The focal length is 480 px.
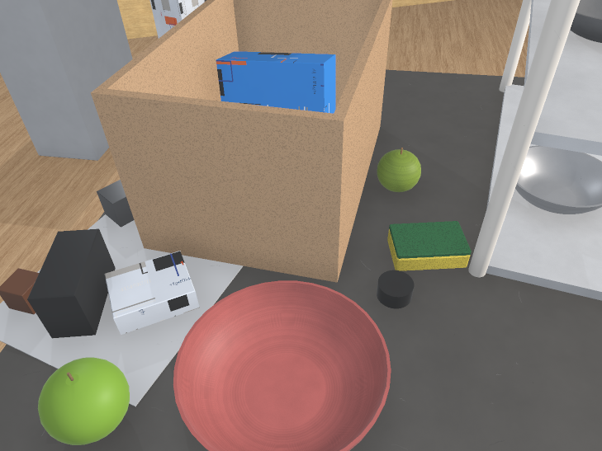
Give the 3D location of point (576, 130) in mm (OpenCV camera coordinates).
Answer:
(264, -91, 460)

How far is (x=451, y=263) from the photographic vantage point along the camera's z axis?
1.938 feet

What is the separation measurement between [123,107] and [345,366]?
34.7 centimetres

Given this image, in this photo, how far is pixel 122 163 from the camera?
1.791 feet

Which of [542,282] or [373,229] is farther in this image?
[373,229]

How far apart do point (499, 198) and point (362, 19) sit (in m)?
0.382

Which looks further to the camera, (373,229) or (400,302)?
(373,229)

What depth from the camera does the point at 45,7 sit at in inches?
65.72

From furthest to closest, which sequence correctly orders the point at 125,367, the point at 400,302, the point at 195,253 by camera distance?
1. the point at 195,253
2. the point at 400,302
3. the point at 125,367

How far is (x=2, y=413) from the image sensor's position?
0.471 meters

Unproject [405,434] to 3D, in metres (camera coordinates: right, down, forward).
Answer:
(0.097, 0.195, 0.444)

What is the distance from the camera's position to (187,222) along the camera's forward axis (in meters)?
0.582

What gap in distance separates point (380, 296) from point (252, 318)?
150 mm

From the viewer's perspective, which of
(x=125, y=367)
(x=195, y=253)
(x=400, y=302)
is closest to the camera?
(x=125, y=367)

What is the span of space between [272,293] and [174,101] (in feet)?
0.727

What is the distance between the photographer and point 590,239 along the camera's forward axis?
0.612 meters

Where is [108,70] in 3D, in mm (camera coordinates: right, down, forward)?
(-819, -660, 2074)

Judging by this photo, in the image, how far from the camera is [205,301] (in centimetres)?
56.8

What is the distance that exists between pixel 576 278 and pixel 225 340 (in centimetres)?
41.4

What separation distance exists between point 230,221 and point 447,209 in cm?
31.7

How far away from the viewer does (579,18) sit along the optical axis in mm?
587

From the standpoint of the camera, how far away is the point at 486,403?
46.4cm
